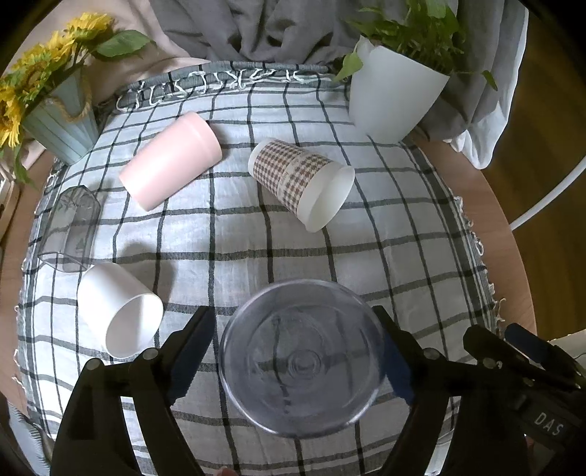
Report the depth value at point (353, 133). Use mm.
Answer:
311
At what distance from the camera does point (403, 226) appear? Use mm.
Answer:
249
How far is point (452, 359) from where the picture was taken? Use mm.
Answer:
187
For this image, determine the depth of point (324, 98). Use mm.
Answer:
348
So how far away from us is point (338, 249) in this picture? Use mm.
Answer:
228
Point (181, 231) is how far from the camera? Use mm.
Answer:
218
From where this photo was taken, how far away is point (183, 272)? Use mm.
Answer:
202
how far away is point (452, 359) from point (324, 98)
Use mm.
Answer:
455
